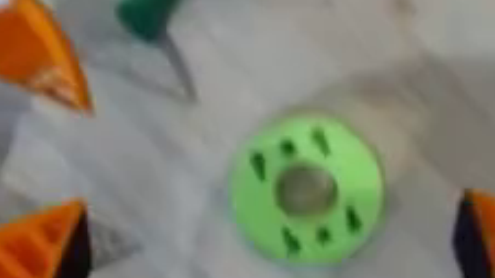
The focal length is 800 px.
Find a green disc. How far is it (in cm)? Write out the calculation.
Location: (307, 174)
Opposite edges: (231, 190), (382, 190)
Apparent span = 382 − 231 = 151 px
Actual span ≈ 8.8 cm
Depth = focal length × actual span ÷ apparent span = 800 × 8.8 ÷ 151 = 46.6 cm
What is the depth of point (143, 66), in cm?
49.2
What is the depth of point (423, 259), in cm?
48.4
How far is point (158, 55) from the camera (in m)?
0.49
